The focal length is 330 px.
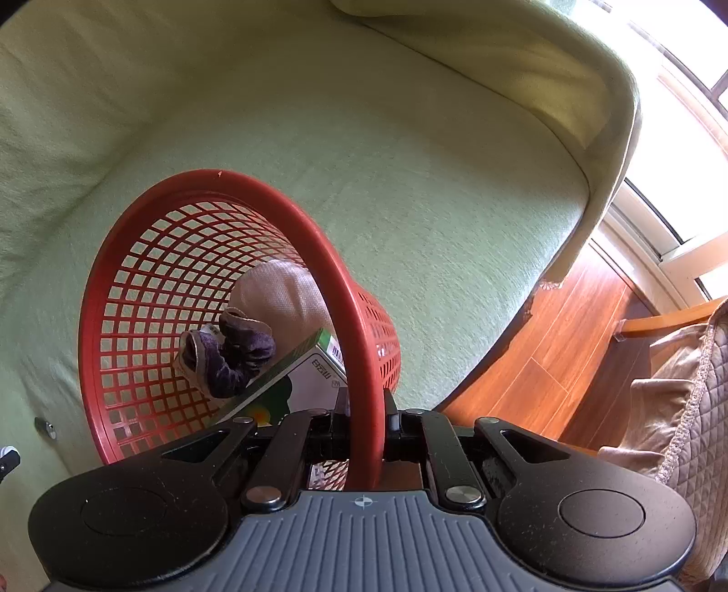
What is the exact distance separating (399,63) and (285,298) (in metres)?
0.443

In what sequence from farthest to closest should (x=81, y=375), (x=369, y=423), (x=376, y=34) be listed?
1. (x=376, y=34)
2. (x=81, y=375)
3. (x=369, y=423)

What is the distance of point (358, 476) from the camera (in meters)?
0.089

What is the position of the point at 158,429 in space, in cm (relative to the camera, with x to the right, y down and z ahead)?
(-12.8, 7.3, 17.7)

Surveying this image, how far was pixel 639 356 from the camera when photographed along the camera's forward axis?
0.696 meters

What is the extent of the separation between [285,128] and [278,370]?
0.345 m

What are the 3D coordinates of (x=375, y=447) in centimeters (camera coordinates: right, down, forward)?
(0.3, 3.7, 8.9)

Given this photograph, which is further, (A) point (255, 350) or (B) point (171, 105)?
(B) point (171, 105)

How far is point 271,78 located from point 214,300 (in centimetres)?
39.7

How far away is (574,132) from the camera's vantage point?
14.59 inches

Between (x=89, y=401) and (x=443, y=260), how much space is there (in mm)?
330

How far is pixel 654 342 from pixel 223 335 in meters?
1.029

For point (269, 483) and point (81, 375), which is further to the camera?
point (81, 375)

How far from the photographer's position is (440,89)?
1.307 feet

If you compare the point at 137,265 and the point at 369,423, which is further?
the point at 137,265

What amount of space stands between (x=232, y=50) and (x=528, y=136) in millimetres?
471

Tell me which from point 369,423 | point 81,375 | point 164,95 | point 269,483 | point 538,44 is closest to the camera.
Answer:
point 269,483

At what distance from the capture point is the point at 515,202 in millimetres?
362

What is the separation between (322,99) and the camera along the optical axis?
0.393 m

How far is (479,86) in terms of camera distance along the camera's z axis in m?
0.403

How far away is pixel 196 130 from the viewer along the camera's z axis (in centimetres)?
38.7

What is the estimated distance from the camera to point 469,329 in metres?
0.339

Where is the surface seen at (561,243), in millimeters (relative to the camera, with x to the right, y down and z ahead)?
(257, -91, 382)
